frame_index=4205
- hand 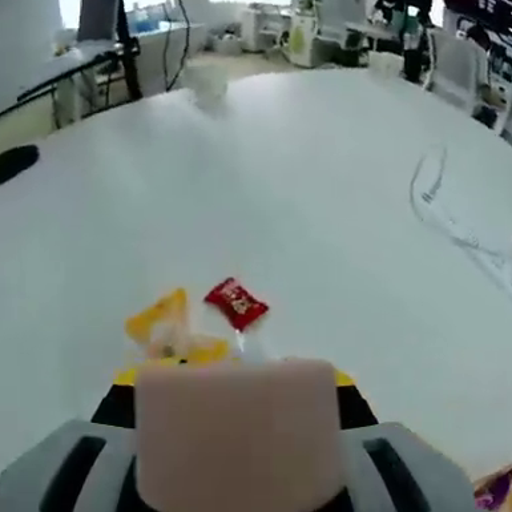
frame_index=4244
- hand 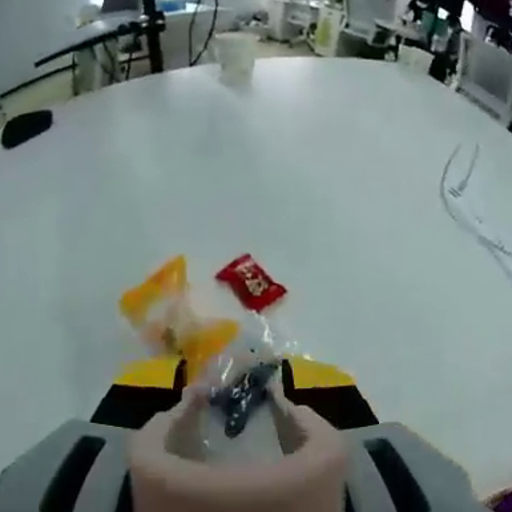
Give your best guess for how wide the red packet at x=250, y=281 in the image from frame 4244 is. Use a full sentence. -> The true width of the red packet at x=250, y=281 in the image from frame 4244 is 0.9 in.
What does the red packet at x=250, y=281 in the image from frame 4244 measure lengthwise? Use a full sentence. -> End to end, the red packet at x=250, y=281 in the image from frame 4244 spans about 1.6 in.
